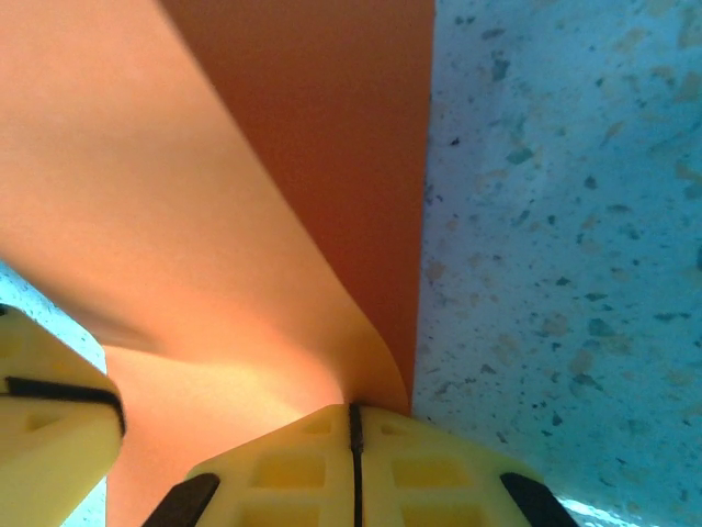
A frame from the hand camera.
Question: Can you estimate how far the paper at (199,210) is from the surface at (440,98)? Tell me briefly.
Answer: About 5 centimetres.

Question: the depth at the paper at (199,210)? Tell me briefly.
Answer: Maybe 9 centimetres.

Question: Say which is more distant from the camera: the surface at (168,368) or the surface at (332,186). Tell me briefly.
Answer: The surface at (168,368), by depth.

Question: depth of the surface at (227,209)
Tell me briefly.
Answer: 9 centimetres.

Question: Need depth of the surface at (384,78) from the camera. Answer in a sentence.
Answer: It's about 6 centimetres away.

